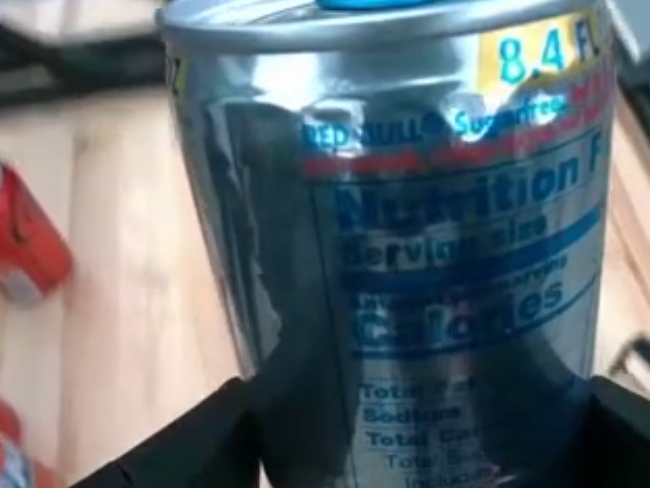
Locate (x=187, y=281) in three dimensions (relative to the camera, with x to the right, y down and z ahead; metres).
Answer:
(-0.111, 0.031, 0.556)

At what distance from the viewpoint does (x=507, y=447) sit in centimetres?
8.2

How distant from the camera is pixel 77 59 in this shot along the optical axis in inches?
25.66

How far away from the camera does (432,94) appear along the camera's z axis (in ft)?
0.21

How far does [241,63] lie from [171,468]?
44 mm

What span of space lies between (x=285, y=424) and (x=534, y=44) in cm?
5.5

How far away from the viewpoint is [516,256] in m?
0.07

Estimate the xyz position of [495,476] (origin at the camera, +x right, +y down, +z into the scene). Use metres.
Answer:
(0.022, 0.030, 0.083)

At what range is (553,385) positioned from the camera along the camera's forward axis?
8.3 centimetres

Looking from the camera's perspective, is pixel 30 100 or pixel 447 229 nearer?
pixel 447 229

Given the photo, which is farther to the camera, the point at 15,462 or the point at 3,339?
the point at 3,339

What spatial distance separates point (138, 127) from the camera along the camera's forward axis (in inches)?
25.96

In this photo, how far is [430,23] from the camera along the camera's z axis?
0.212ft

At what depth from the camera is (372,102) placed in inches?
2.58

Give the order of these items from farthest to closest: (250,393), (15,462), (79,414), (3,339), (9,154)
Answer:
(9,154)
(3,339)
(79,414)
(15,462)
(250,393)

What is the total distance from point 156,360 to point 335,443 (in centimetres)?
45.7
